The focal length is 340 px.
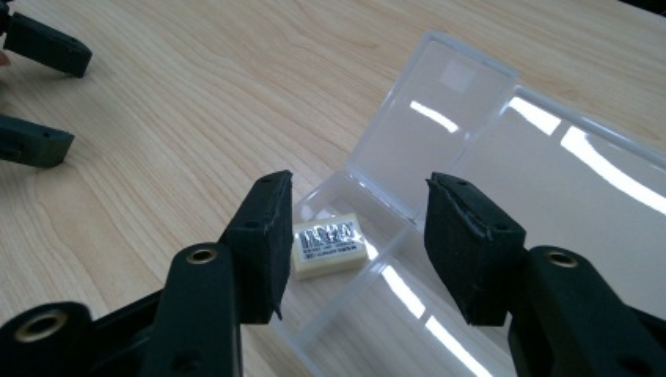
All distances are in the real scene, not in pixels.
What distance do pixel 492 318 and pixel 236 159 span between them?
0.154m

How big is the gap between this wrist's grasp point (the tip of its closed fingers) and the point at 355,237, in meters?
0.050

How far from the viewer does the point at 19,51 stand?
0.207 metres

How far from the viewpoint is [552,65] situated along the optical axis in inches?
10.13

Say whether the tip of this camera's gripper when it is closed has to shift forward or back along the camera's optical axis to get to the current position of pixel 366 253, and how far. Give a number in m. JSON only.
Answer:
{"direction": "forward", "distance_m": 0.045}

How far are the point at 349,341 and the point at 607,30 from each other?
1.108ft

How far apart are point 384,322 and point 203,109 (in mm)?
165

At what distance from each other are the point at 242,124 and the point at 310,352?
135 millimetres

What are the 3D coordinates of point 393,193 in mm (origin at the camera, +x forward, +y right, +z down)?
(163, 29, 3)

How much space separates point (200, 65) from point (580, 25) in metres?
0.317

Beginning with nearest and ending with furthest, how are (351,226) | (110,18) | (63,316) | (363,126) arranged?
(63,316)
(351,226)
(363,126)
(110,18)

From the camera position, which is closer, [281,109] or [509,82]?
[509,82]

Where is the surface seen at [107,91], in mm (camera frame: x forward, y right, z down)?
(222, -147, -63)

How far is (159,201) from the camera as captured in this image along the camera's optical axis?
0.573 feet

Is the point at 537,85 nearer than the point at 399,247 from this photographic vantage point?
No

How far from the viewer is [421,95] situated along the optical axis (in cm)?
14.9

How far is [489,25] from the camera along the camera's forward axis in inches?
11.30

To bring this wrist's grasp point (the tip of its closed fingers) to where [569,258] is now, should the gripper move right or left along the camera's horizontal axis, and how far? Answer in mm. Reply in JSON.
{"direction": "right", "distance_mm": 39}

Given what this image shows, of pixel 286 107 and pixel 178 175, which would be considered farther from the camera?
pixel 286 107

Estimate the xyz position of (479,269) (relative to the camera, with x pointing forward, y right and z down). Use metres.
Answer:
(0.073, 0.032, 0.017)

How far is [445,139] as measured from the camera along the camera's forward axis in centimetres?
14.6

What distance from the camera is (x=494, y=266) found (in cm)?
7.2

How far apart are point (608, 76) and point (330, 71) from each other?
207 millimetres

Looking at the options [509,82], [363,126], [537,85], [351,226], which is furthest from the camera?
[537,85]

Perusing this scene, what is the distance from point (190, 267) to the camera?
0.065 metres

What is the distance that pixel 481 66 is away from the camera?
0.441 ft

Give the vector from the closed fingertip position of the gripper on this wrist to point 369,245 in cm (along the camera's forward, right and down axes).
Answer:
(5.2, 0.9, 2.1)
